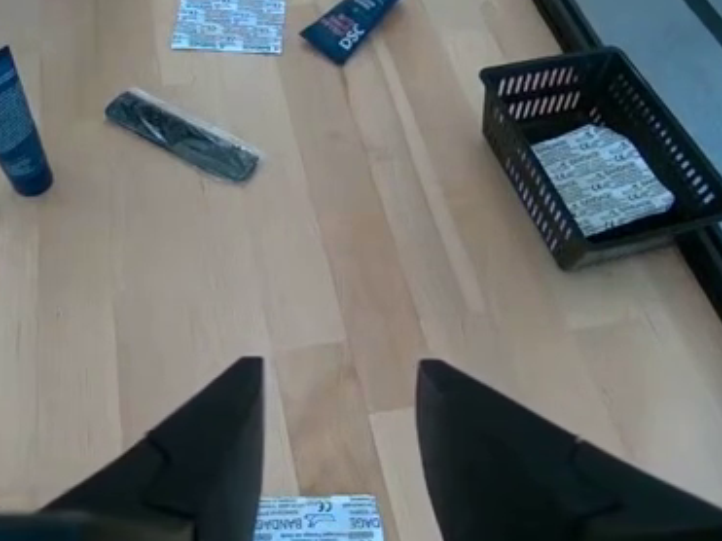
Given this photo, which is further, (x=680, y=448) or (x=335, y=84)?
(x=335, y=84)

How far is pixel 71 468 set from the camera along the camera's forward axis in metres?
0.330

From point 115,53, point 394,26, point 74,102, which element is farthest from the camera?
point 394,26

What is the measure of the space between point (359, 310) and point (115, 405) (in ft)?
0.521

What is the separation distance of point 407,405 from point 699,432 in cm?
17.2

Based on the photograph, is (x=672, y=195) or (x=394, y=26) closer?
(x=672, y=195)

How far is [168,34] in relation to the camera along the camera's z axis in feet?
1.689

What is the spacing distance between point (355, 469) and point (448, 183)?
0.715 feet

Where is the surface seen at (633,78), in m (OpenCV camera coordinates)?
(0.190, -0.135, 0.471)

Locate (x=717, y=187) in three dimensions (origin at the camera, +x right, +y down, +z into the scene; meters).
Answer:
(0.223, -0.052, 0.428)

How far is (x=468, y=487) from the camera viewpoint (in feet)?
0.282

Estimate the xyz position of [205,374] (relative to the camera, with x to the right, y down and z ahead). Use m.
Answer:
(-0.093, 0.062, 0.369)

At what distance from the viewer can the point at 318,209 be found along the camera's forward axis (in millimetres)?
442

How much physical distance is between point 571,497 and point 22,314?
38.4 centimetres

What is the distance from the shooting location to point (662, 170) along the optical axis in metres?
0.459

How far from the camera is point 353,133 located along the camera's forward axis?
481 mm

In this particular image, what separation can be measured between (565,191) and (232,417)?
0.415 m

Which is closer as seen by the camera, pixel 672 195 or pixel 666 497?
pixel 666 497

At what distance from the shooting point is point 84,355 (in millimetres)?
364

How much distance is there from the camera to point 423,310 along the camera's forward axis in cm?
41.1

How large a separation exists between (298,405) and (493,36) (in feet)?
1.208

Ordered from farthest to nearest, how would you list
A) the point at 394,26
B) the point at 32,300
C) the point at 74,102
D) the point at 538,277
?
the point at 394,26 → the point at 74,102 → the point at 538,277 → the point at 32,300

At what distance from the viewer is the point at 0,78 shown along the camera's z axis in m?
0.350
